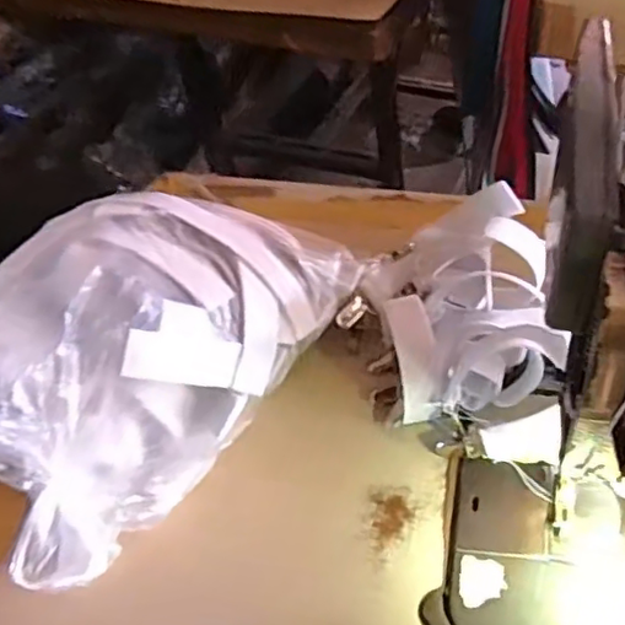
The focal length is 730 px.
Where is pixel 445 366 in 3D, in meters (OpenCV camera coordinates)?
(0.088, 0.036, 0.467)

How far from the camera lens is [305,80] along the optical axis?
1.77m

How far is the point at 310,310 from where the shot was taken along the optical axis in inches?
19.24

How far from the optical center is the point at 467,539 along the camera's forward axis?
0.42 meters

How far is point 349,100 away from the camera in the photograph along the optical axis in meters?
1.90

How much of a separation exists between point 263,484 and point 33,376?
5.93 inches

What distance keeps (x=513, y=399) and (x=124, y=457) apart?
244mm

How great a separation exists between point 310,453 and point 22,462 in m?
0.16

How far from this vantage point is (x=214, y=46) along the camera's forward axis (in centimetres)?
167.2

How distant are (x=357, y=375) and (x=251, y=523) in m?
0.13

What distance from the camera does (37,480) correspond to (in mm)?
410

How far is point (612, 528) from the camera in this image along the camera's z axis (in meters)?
0.41

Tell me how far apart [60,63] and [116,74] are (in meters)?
0.17

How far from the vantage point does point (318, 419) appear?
492 millimetres

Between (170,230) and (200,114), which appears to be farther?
(200,114)

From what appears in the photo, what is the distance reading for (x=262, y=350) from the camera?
440mm

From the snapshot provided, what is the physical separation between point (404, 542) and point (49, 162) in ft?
4.94

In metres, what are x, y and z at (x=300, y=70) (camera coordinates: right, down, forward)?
(-0.017, -0.568, 1.763)

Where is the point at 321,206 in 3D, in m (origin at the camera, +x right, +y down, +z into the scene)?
(0.012, -0.094, 0.666)
